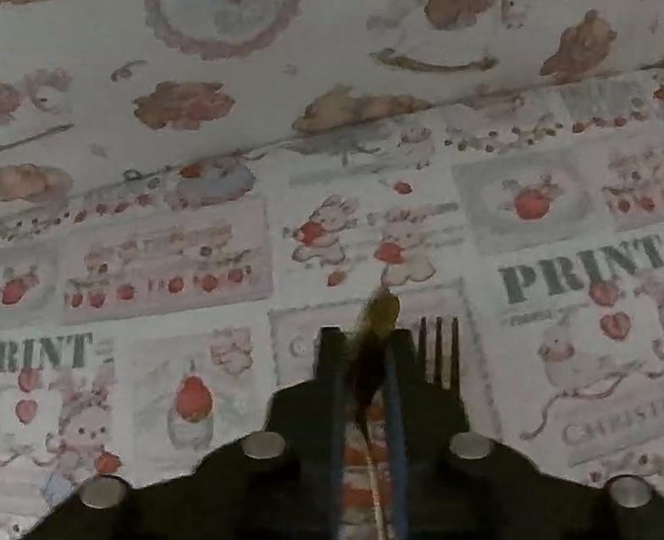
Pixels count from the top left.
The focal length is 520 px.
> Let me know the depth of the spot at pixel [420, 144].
Approximately 0.162 meters
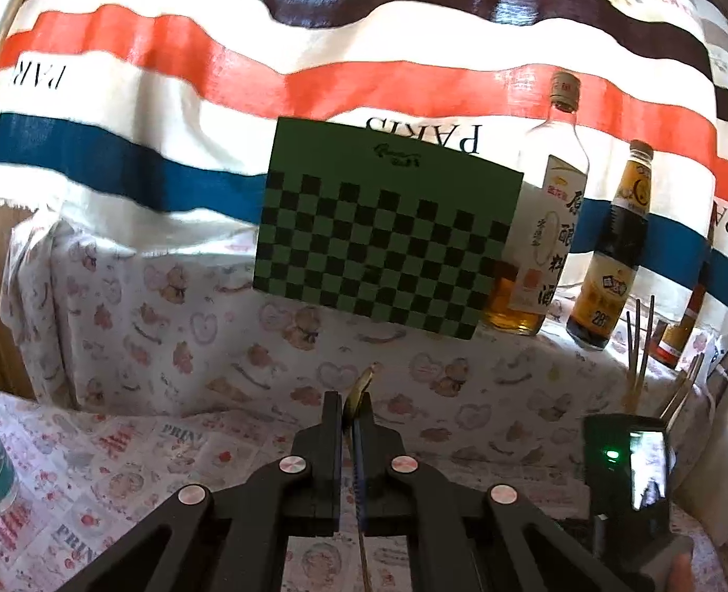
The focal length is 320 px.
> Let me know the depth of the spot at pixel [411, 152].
Approximately 0.195 meters
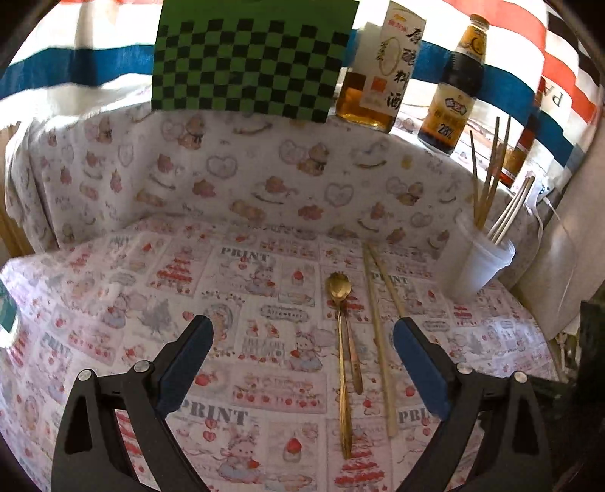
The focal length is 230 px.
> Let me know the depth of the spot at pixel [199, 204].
Approximately 0.263 meters
